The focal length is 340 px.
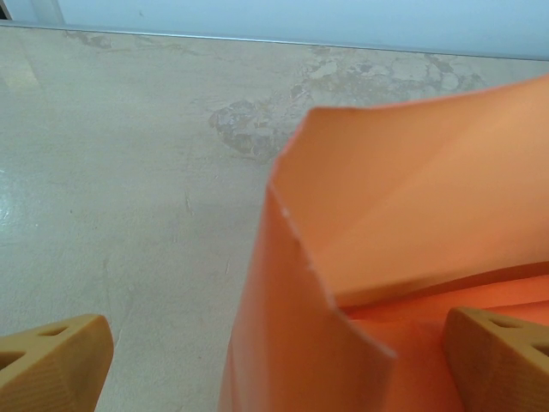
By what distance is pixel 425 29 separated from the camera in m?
0.538

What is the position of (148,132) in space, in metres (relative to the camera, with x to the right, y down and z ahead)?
(-0.115, -0.067, 0.315)

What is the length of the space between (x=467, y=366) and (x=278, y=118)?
0.996 feet

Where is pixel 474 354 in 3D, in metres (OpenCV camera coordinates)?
(0.049, 0.037, 0.080)

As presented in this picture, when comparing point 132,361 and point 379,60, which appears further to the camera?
point 379,60

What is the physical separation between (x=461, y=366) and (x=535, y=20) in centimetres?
70.2

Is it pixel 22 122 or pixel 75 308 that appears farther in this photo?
pixel 22 122

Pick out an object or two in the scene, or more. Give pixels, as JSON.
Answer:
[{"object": "large bright orange paper", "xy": [403, 215]}]

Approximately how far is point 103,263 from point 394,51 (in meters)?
0.454

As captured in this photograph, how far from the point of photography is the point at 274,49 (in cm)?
42.4

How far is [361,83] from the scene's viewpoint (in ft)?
1.353

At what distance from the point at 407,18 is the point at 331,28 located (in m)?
0.122

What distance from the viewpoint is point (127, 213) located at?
0.265 metres

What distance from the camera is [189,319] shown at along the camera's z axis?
228 mm

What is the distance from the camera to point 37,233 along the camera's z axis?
24.4 cm

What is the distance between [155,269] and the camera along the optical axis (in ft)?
0.799

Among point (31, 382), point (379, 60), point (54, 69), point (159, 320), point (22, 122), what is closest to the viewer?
point (31, 382)

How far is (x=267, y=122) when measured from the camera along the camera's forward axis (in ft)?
1.140
